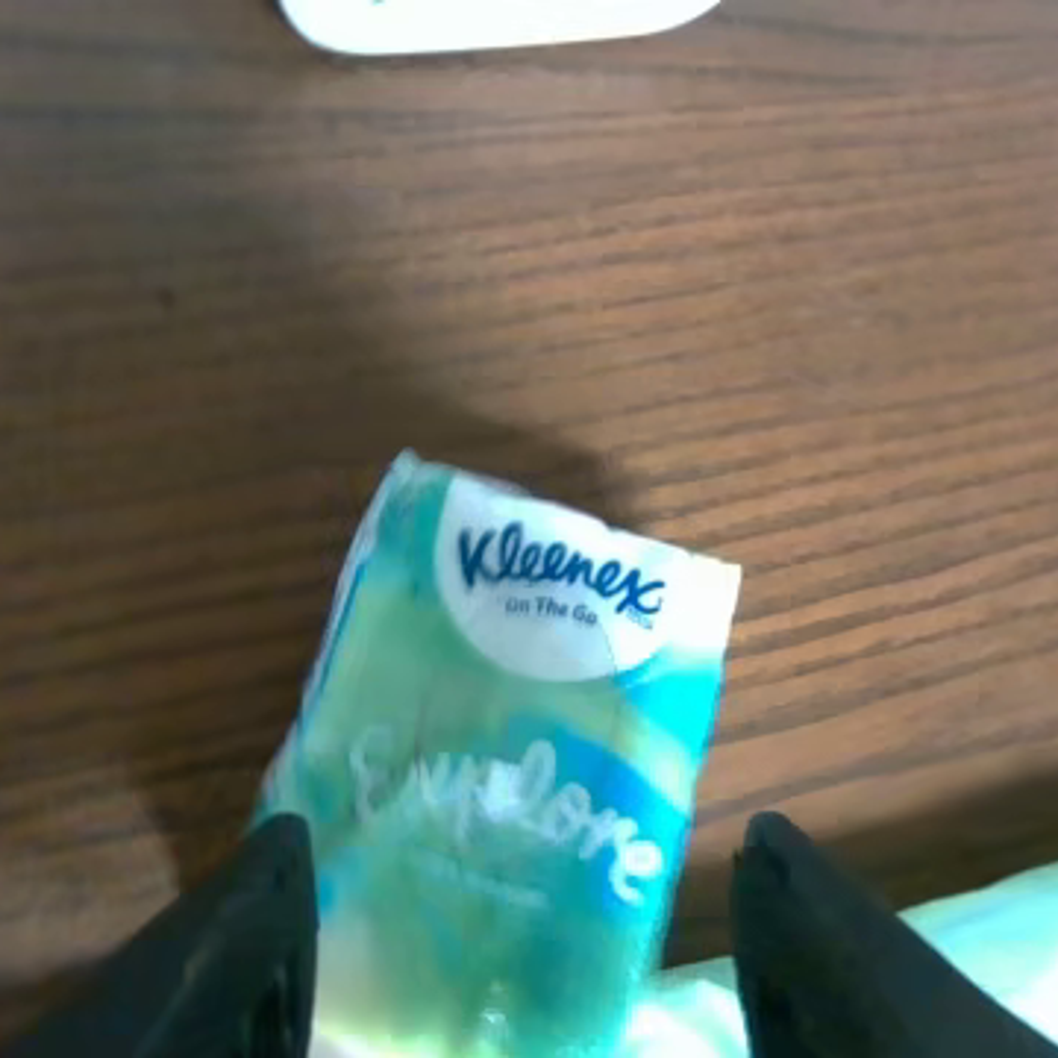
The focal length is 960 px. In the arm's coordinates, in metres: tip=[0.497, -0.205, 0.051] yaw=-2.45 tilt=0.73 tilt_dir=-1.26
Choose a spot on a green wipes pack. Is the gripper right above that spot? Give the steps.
Green wipes pack: at (486, 768)
Where the gripper would land: (456, 846)
Error right in the image ≈ 0.003 m
Error up in the image ≈ 0.009 m
Image right, in the arm's axes = (cos(yaw), sin(yaw)) = (cos(-2.45), sin(-2.45)) = (-0.770, -0.638)
Image up, in the arm's axes = (-sin(yaw), cos(yaw)) = (0.638, -0.770)
Move = error right × image right + error up × image up = 0.003 × (-0.770, -0.638) + 0.009 × (0.638, -0.770) = (0.003, -0.009) m
Target = tip + move = (0.497, -0.205) + (0.003, -0.009) = (0.500, -0.214) m
Distance to move = √(0.003² + (-0.009)²) = 0.009 m
Lined up (within 0.02 m)? 0.009 < 0.02, so yes
